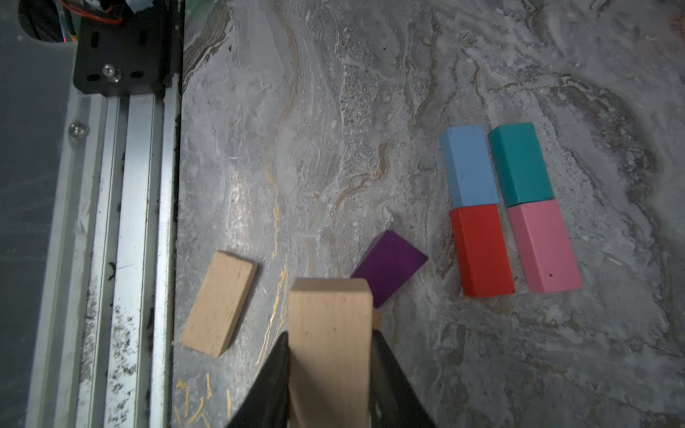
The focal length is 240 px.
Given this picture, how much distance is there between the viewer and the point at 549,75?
0.717ft

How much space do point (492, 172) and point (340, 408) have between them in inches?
7.16

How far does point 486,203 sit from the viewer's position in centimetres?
17.9

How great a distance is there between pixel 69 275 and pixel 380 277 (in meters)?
0.218

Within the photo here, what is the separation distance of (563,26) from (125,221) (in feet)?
1.372

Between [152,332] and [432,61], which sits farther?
[432,61]

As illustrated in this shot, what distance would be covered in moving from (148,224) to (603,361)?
348mm

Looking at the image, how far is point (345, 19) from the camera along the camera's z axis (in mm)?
221

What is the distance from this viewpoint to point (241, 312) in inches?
6.72

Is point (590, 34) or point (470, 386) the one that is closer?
point (470, 386)

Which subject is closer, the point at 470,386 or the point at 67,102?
the point at 470,386

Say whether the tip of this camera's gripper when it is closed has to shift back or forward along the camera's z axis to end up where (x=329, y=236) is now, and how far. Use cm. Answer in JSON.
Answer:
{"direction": "forward", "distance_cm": 8.8}

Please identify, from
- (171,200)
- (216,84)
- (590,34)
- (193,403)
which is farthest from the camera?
(590,34)

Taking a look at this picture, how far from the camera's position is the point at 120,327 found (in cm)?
16.3

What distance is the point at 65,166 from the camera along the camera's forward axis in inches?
7.26

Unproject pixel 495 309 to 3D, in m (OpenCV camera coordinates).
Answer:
(0.122, 0.070, 0.179)

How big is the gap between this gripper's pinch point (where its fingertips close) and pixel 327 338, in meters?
0.020

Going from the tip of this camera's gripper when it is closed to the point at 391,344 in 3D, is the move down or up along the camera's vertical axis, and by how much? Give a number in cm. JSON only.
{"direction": "down", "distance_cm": 3.9}

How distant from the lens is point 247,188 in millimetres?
188

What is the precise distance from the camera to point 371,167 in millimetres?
195

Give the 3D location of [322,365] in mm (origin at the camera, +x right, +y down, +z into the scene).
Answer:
(-3, 48, 79)

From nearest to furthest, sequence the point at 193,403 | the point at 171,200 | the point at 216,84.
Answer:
the point at 193,403, the point at 171,200, the point at 216,84

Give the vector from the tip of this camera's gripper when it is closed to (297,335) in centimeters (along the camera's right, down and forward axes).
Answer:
(-1.2, -1.1, -1.6)

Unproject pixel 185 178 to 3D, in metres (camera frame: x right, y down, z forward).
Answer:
(-0.115, -0.023, 0.189)

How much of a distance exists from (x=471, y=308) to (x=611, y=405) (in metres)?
0.111

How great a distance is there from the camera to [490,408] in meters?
0.165

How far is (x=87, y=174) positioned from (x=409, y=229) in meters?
0.252
